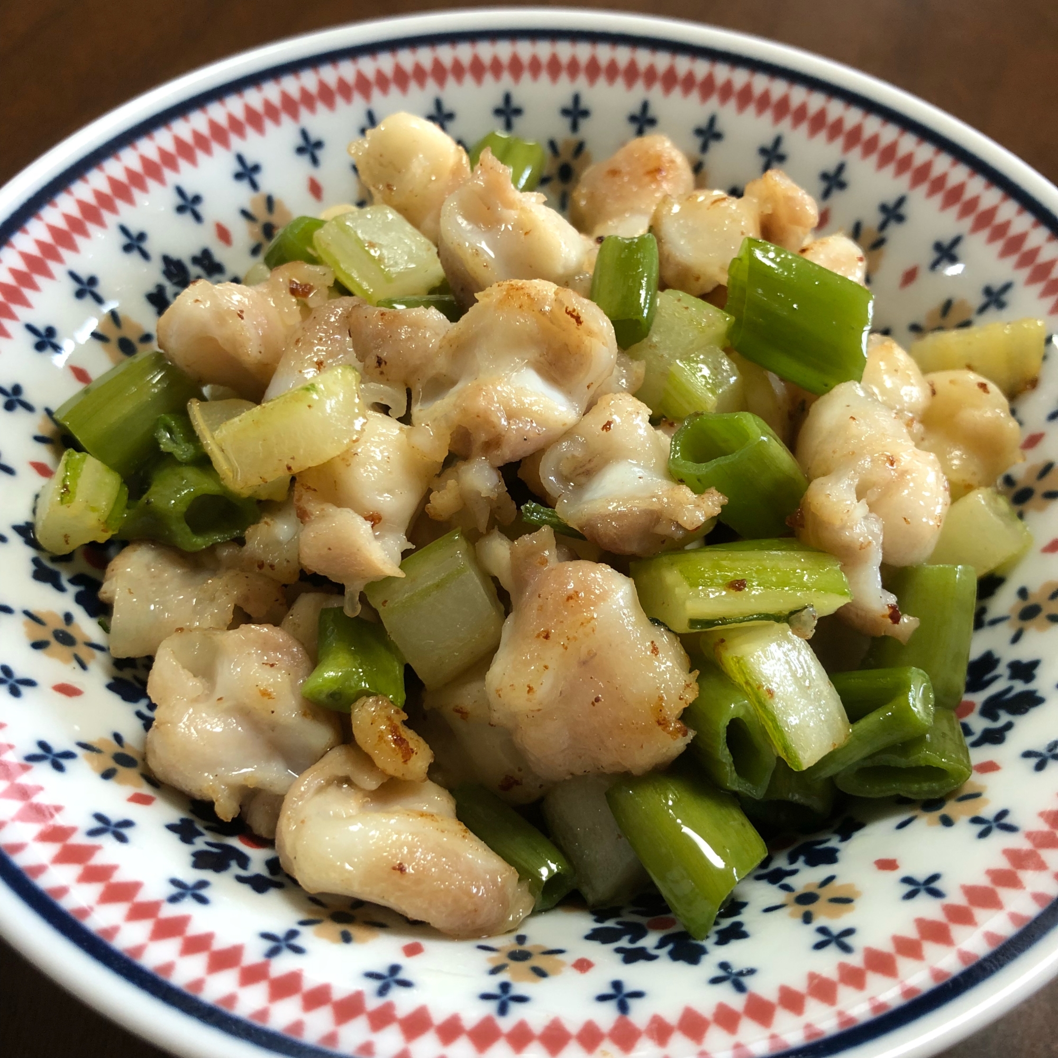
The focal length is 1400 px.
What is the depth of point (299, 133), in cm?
23.9
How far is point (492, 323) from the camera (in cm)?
18.5
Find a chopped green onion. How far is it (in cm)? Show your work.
Position in the image: (737, 584)
Edge pixels: (636, 590), (845, 580)
Size in the image = √((845 - 636)² + (590 - 580)²) = 209 px
True size ≈ 2.6 cm
Depth = focal length × true size / size in the image = 1400 × 2.6 / 209 = 17.4 cm
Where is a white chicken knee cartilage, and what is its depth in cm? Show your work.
Position in the image: (395, 847)
Edge pixels: (288, 794), (527, 913)
Size in the image = √((527 - 288)² + (913 - 794)²) = 267 px
True size ≈ 3.3 cm
Depth = focal length × true size / size in the image = 1400 × 3.3 / 267 = 17.3 cm
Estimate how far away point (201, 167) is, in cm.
22.8
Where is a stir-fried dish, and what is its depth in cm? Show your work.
Position in the image: (546, 535)
Edge pixels: (42, 543), (1020, 520)
Size in the image = √((1020 - 42)² + (543 - 520)²) = 978 px
True size ≈ 12.9 cm
Depth = focal length × true size / size in the image = 1400 × 12.9 / 978 = 18.5 cm
